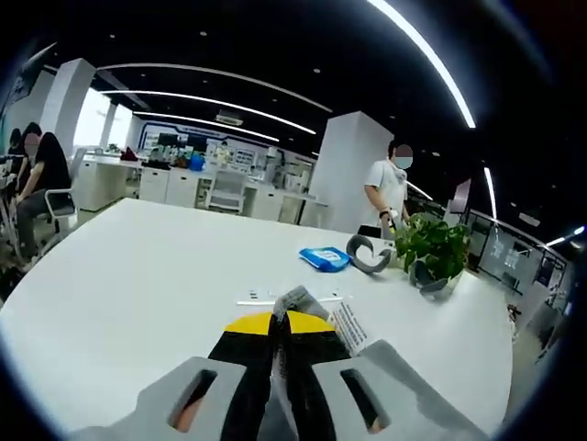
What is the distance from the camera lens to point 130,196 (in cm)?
298.2

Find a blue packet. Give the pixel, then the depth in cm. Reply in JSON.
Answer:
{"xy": [325, 259], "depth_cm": 55.8}

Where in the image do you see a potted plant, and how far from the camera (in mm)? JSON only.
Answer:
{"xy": [433, 251], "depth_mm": 589}

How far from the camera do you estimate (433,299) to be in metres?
0.516

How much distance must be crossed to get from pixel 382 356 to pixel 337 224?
290.9cm

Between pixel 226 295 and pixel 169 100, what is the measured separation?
20.779 ft

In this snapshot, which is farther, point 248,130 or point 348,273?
point 248,130

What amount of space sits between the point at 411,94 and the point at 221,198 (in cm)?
313.6

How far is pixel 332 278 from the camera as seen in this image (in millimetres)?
527

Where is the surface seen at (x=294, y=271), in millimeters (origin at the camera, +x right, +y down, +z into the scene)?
(21, 128, 515)

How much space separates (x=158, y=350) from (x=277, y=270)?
0.358 m

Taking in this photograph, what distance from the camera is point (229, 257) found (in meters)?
0.485

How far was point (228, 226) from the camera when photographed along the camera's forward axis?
28.34 inches

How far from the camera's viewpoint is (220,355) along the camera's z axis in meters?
0.061

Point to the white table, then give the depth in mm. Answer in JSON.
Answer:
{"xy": [138, 266], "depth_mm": 303}

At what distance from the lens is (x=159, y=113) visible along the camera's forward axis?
176.60 inches

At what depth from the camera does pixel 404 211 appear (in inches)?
63.80

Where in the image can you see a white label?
(348,326)

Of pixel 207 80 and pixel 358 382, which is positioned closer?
pixel 358 382

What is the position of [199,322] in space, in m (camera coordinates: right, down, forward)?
(-0.132, 0.149, 0.245)

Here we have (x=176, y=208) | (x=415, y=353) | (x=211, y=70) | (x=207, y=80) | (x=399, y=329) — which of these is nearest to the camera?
(x=415, y=353)

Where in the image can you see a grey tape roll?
[369,254]
